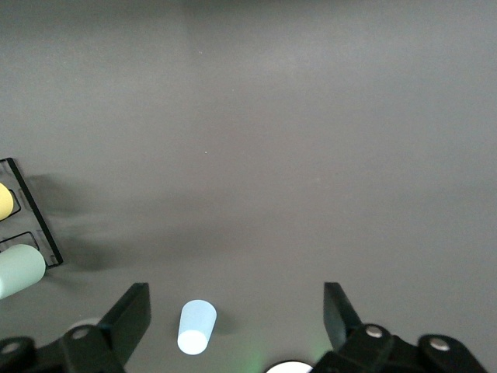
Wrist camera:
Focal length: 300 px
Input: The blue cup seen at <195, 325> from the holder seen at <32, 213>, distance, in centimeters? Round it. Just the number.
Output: 39
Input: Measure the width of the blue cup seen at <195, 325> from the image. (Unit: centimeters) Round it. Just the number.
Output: 7
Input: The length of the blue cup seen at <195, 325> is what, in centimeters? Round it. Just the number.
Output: 11
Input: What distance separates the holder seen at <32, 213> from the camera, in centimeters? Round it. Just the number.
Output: 58
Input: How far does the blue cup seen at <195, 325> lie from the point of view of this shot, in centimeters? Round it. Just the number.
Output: 57
